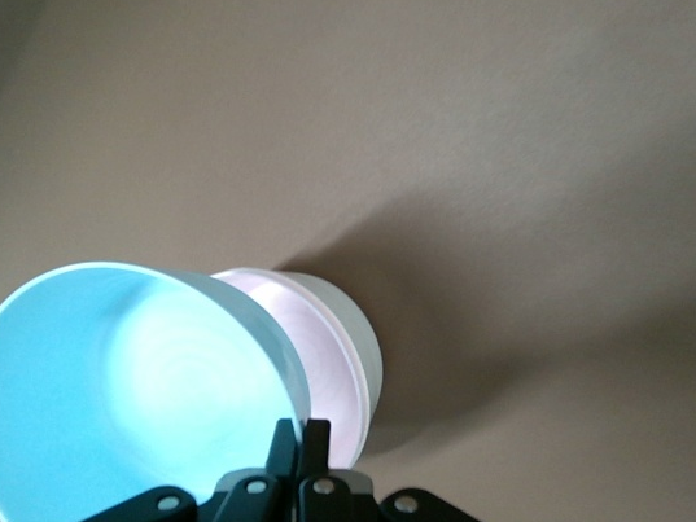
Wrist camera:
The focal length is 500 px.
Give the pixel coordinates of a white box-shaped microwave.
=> This photo doesn't show any white box-shaped microwave.
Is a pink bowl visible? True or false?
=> True
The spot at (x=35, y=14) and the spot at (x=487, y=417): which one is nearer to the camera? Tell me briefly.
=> Should be the spot at (x=487, y=417).
